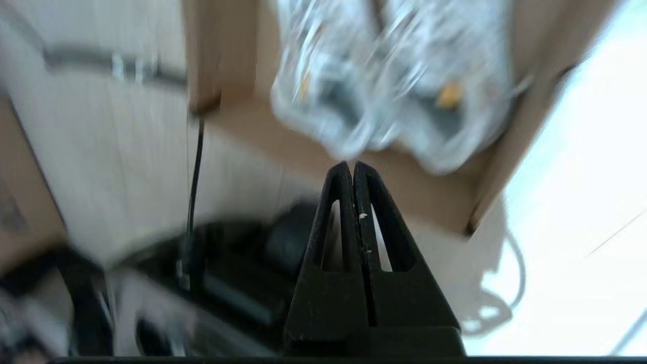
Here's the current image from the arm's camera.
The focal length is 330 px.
is the spot at pixel <155, 76> behind the spot at pixel <285, 274> depth-wise
Yes

how much further back is the spot at pixel <493, 301> compared to the spot at pixel <597, 143>
Measure in cm. Use a full sentence.
Relative to the spot at pixel <597, 143>, the spot at pixel <493, 301> is further back by 14.5 centimeters.

I'd like to know the distance between the spot at pixel <285, 274> and the spot at pixel <259, 327>. Measure in cm. Use a full sentence.
The distance separating the spot at pixel <285, 274> and the spot at pixel <259, 327> is roughly 8.7 centimeters.

Give me the range from the camera to the spot at pixel <607, 176>. Measure in cm. Use a full sentence.
In this image, the depth of the spot at pixel <607, 176> is roughly 32.9 centimeters.

If I'm looking through this camera, how far away is the spot at pixel <259, 327>? Measure in cm. Use a full sentence.
The estimated depth of the spot at pixel <259, 327> from the camera is 32.4 centimeters.

What's the distance from my viewpoint to the spot at pixel <543, 146>? Measure in cm. Use a full sentence.
The camera sees the spot at pixel <543, 146> at a depth of 34.4 centimeters.

